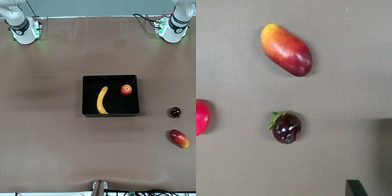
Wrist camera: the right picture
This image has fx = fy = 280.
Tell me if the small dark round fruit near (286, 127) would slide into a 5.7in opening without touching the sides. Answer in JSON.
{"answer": true}
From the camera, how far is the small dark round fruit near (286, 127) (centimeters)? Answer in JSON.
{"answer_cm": 53}
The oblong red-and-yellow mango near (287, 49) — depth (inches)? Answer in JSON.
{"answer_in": 20}
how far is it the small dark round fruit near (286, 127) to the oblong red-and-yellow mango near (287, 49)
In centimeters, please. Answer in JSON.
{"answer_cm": 15}
